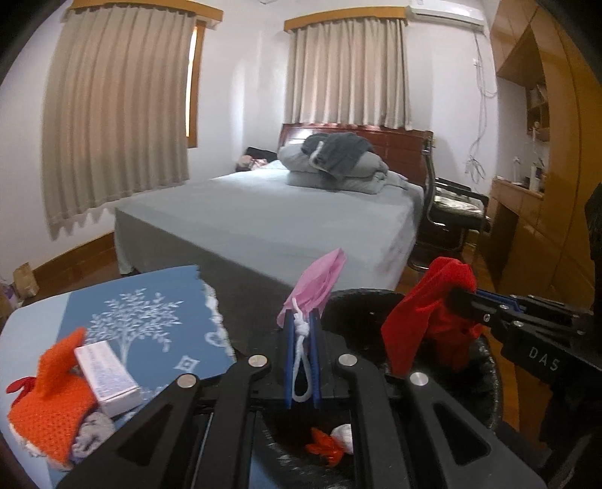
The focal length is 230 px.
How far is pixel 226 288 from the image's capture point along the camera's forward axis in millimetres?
701

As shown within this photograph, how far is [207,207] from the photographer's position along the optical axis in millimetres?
1040

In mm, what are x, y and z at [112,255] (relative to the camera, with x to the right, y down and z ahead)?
(-1697, -11, 1568)

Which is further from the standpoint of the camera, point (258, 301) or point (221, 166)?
point (221, 166)

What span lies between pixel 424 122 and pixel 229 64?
239.4cm

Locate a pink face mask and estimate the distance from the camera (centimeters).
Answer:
(320, 280), 14.5 centimeters

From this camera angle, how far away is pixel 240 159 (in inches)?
107.50

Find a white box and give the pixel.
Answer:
[107, 376]

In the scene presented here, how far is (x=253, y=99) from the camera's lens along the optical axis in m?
2.603

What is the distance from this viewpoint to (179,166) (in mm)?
1974

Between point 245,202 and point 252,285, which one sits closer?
point 252,285

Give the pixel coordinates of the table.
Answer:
[34, 327]

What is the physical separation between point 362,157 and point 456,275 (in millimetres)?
1416

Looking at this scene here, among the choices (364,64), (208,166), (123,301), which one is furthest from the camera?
(208,166)

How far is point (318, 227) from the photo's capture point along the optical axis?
80.2 centimetres

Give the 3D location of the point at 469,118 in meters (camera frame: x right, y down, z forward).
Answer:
(1.682, -1.382, 1.531)

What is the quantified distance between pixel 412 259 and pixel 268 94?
2695 millimetres

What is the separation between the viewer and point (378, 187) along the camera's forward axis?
4.923ft

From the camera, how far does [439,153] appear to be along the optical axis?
72.95 inches

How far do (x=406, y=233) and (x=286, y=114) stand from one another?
2191mm
